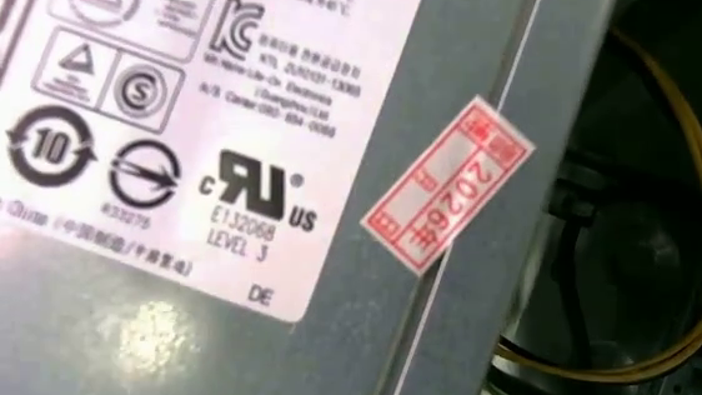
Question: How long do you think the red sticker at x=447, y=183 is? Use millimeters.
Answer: 15 millimeters

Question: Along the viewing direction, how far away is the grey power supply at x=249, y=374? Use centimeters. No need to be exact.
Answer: 4 centimeters

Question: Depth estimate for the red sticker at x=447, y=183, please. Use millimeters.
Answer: 42 millimeters

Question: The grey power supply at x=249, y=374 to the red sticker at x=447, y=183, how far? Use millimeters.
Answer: 23 millimeters

